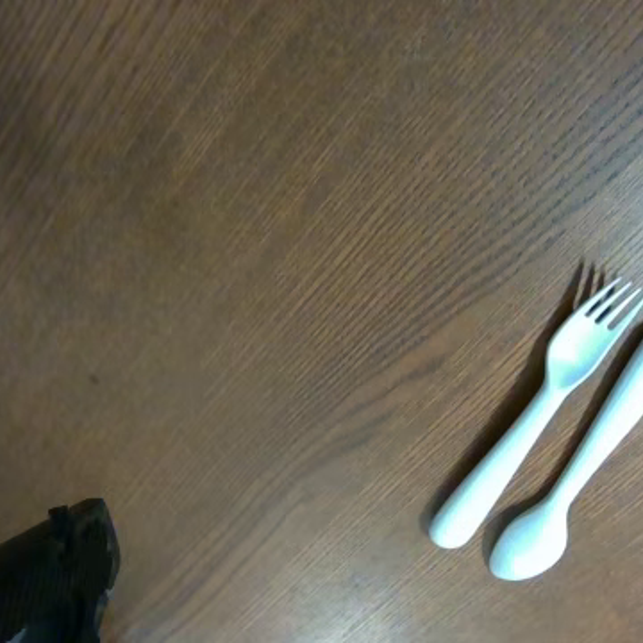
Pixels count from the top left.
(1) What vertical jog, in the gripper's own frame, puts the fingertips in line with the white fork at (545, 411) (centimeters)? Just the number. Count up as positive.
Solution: -7.6
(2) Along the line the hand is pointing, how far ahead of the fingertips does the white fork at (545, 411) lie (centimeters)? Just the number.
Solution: 15.1
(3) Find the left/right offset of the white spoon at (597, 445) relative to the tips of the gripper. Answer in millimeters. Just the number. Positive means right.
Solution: 95
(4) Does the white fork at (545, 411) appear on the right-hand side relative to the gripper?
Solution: Yes
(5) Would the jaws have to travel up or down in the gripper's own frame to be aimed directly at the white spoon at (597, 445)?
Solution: down
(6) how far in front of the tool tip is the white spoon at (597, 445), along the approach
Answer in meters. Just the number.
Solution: 0.154
